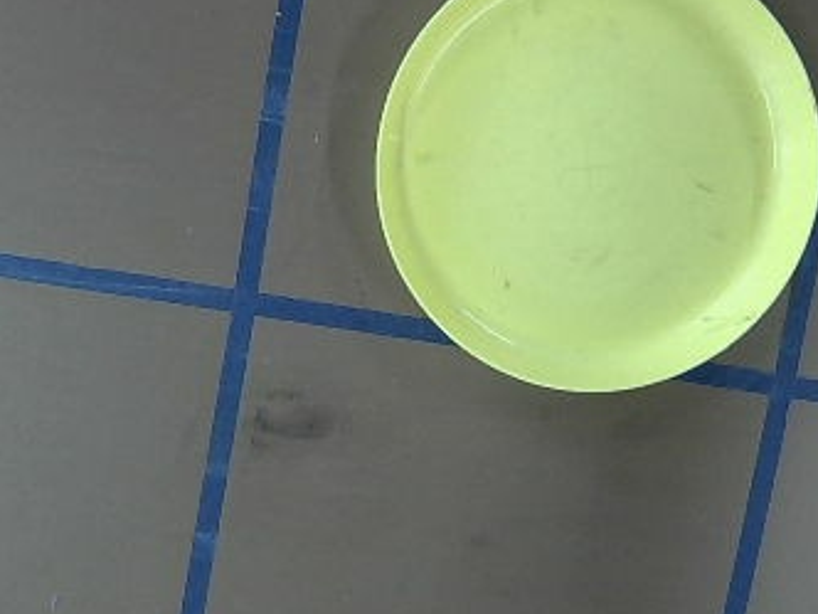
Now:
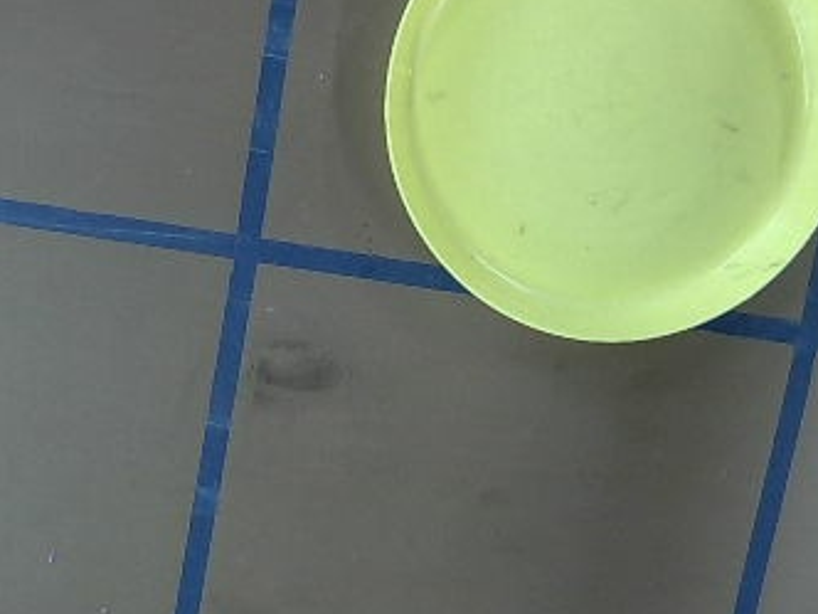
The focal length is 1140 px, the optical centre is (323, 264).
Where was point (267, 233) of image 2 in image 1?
[264, 287]
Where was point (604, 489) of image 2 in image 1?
[588, 534]
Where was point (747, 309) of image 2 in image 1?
[723, 360]
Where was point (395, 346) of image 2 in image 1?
[386, 396]
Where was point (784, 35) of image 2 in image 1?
[753, 101]
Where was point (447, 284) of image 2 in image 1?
[435, 337]
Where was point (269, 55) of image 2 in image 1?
[266, 119]
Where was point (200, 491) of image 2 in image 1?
[199, 536]
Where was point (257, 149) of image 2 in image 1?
[254, 207]
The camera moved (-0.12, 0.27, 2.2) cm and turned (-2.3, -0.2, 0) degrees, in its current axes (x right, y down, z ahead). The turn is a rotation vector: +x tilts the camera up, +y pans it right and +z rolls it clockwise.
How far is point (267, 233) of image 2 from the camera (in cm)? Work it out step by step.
Match in image 1: (264, 287)
Lens distortion: small
Without the rotation = (264, 287) rotated by (2.3, 0.2, 0) degrees = (268, 241)
Disparity in y = 241 - 233 = 8 px, too small to triangulate
Depth ≈ 45.6 cm
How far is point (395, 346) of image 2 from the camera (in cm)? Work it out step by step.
Match in image 1: (386, 396)
Lens distortion: small
Without the rotation = (386, 396) rotated by (2.3, 0.2, 0) degrees = (390, 350)
Disparity in x = 390 - 395 = -5 px, too small to triangulate
Depth ≈ 46.6 cm
